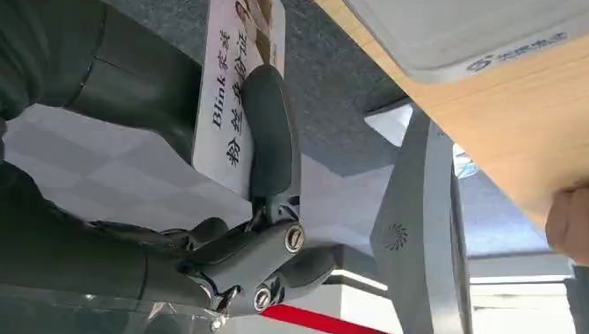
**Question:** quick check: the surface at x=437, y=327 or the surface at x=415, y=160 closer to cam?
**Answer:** The surface at x=437, y=327

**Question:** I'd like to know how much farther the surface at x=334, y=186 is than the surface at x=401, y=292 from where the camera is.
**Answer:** 1.02 metres

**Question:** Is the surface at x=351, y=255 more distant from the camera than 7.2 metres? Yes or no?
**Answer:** No

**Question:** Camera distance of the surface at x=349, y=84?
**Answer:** 1.35 metres

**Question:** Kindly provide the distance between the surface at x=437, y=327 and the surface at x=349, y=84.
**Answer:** 0.81 metres

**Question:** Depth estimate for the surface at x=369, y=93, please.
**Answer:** 1.39 metres

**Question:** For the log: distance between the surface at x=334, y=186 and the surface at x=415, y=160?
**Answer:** 0.89 metres

